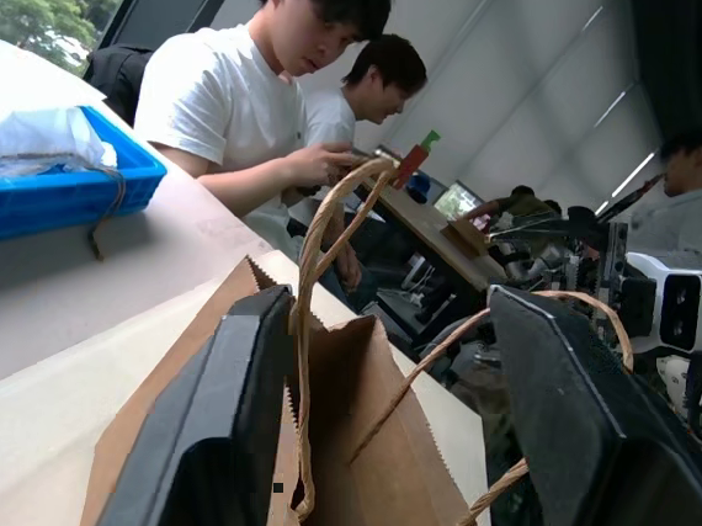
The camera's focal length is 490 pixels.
| sensor-to-point (65, 150) distance | 41.2 cm |
| viewer distance to point (280, 139) | 102.4 cm |
| point (19, 341) observed depth | 31.4 cm |
| point (149, 243) depth value | 50.6 cm |
| camera-nearest of point (141, 320) and point (218, 259) | point (141, 320) |
| camera-to-point (123, 76) distance | 88.6 cm |
| real distance point (65, 150) to point (123, 76) | 56.0 cm |
